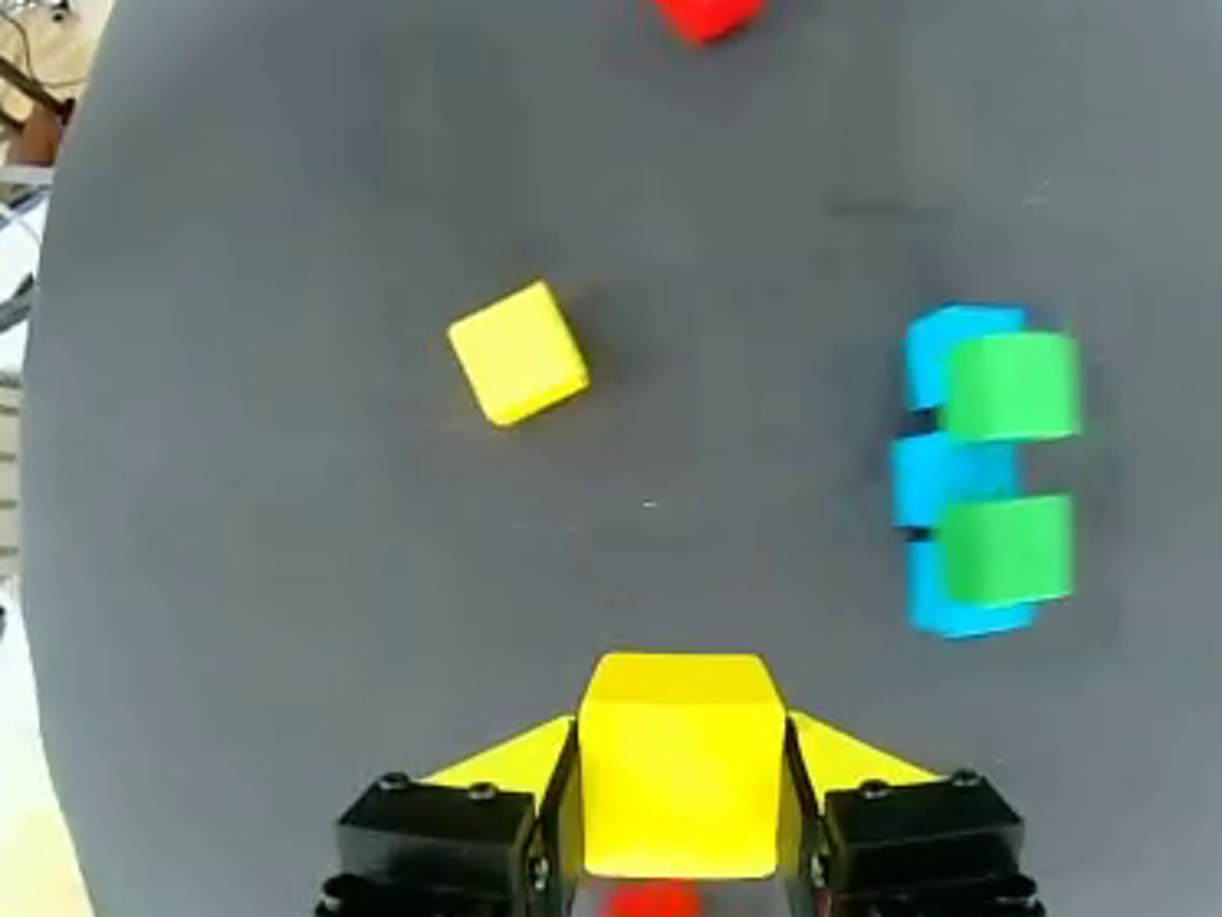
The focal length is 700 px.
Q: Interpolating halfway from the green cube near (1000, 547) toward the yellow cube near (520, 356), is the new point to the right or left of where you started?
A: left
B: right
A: A
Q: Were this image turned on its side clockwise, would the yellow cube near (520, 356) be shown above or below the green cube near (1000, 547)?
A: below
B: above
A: B
